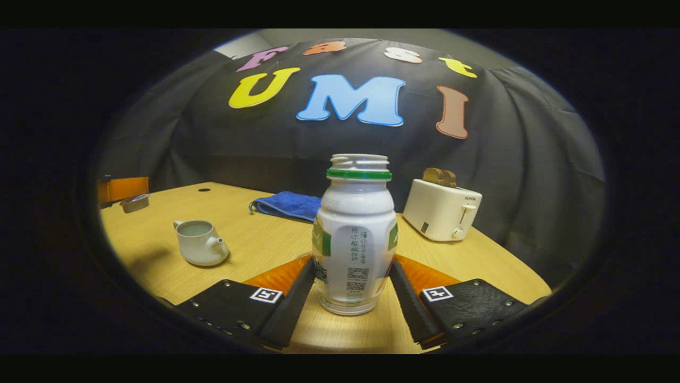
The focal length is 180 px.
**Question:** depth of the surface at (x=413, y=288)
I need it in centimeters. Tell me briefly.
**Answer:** Seen from the camera, the surface at (x=413, y=288) lies at a depth of 8.8 centimeters.

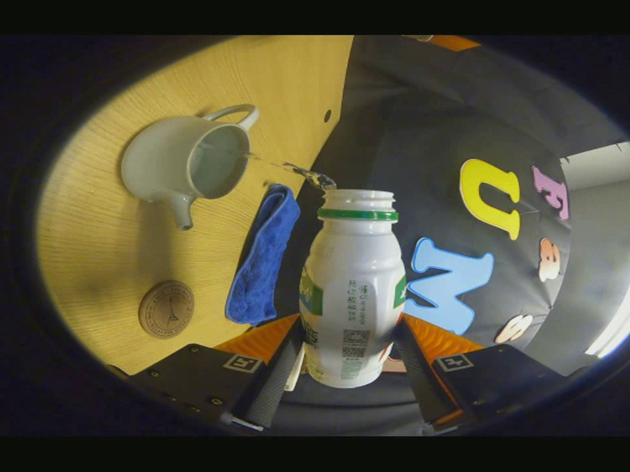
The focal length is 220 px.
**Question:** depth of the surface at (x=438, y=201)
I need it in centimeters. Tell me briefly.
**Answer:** Seen from the camera, the surface at (x=438, y=201) lies at a depth of 54.8 centimeters.

